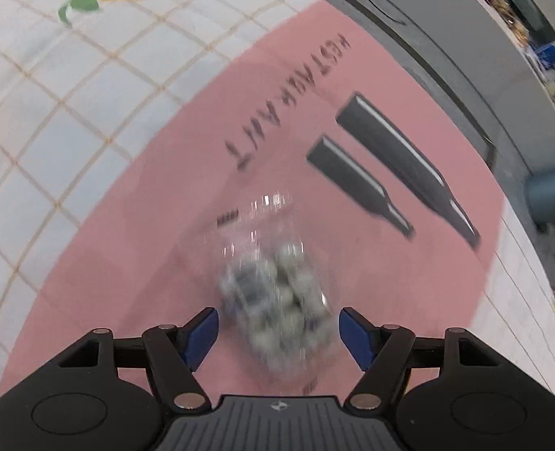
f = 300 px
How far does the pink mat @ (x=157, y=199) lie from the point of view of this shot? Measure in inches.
Approximately 6.0 inches.

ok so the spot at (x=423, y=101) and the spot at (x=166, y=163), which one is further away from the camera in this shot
Probably the spot at (x=423, y=101).

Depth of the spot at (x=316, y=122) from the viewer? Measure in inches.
The camera is 7.5 inches from the spot at (x=316, y=122).

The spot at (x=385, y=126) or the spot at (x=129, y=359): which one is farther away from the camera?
The spot at (x=385, y=126) is farther.

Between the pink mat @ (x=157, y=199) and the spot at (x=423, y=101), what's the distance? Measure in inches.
Straight line: 9.3 inches.

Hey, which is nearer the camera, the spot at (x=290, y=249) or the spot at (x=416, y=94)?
Should be the spot at (x=290, y=249).

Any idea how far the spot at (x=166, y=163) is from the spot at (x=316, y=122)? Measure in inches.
Just about 3.9 inches.

